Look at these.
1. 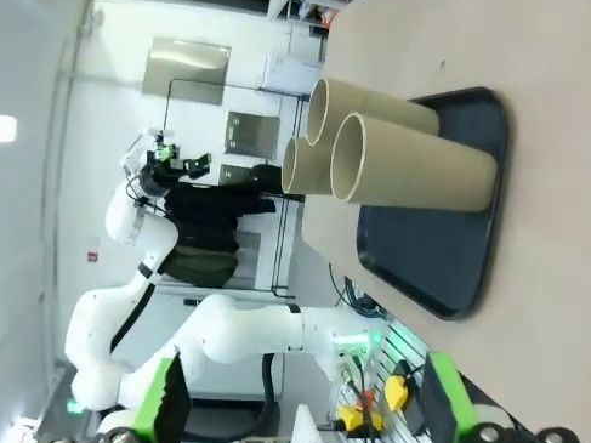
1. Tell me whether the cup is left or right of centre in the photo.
right
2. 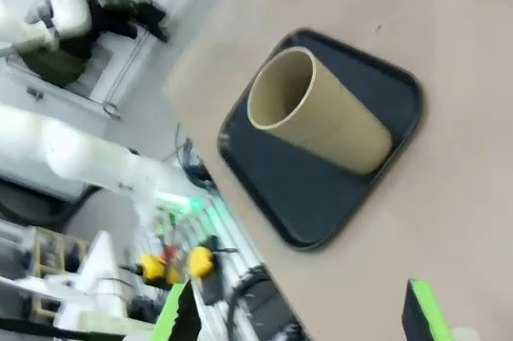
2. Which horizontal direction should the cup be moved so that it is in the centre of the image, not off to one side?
left
